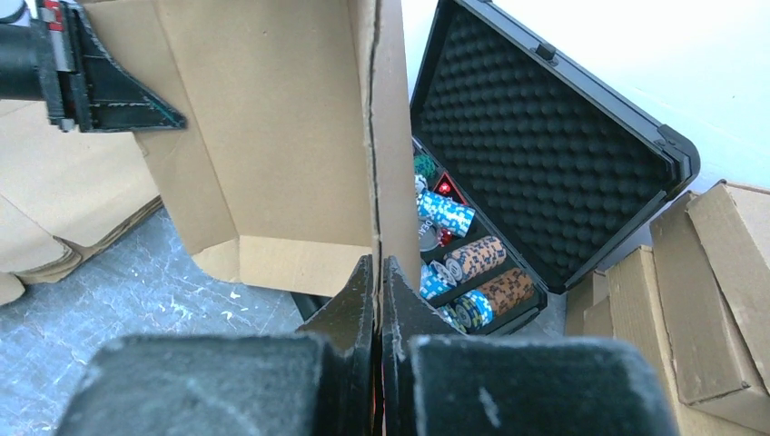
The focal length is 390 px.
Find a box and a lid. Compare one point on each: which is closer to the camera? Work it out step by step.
Box: pixel (717, 376), depth ≈ 26.3 cm
Lid: pixel (565, 163), depth ≈ 40.8 cm
Compare the depths: 26.3 < 40.8
Closer: box
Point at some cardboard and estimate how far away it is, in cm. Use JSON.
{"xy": [284, 179], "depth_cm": 37.6}
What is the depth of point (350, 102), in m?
0.300
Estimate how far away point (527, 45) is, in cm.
38.5
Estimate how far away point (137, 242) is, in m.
0.485
